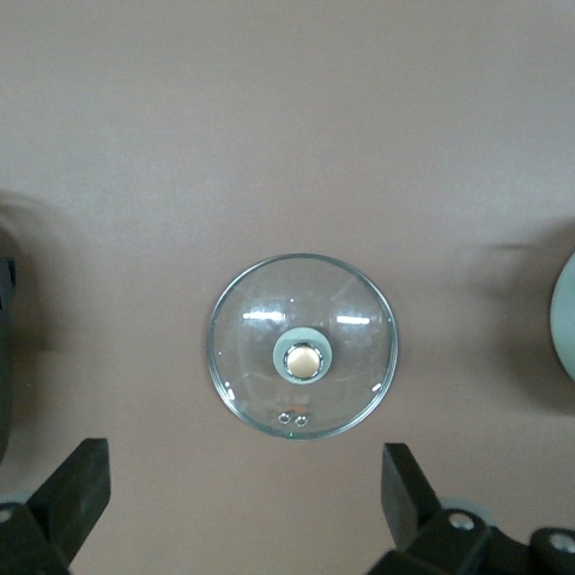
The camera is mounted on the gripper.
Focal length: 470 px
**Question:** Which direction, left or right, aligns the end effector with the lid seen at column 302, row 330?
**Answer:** Right.

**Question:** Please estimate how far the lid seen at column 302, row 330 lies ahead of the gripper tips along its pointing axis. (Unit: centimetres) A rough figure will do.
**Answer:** 40 centimeters.

